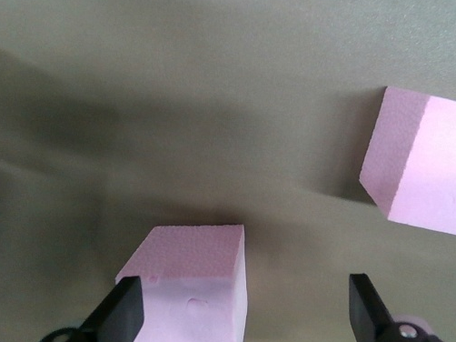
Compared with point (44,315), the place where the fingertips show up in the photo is higher.
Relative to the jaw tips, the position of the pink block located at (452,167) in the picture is higher.
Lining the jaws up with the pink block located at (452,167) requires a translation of 89 mm to the right and 54 mm up.
